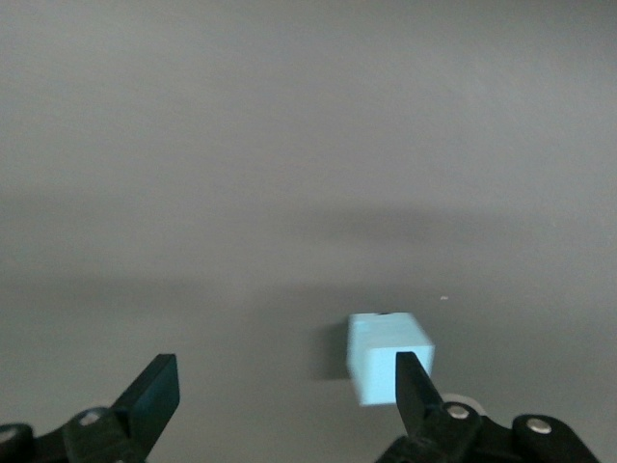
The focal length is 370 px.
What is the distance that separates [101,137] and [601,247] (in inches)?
19.18

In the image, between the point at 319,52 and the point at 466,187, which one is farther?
the point at 466,187

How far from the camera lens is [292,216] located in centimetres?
33.8

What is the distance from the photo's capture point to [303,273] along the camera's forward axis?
35.5cm

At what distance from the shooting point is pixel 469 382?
0.41 meters

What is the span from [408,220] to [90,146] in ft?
0.93

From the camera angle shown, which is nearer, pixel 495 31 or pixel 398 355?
pixel 398 355

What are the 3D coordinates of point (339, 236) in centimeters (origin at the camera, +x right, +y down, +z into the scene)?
(2.6, 0.1, 34.9)

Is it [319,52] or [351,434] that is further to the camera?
[351,434]

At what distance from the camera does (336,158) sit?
328mm

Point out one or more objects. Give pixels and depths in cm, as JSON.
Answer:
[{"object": "blue block", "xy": [386, 355], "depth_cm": 31.0}]

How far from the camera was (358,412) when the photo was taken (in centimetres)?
40.6

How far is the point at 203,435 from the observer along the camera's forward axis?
0.39 m

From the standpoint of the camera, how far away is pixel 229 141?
31.4cm

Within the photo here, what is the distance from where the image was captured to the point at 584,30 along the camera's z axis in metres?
0.32

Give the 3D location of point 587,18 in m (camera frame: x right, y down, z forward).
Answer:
(0.237, -0.186, 0.319)

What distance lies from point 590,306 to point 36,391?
22.64 inches
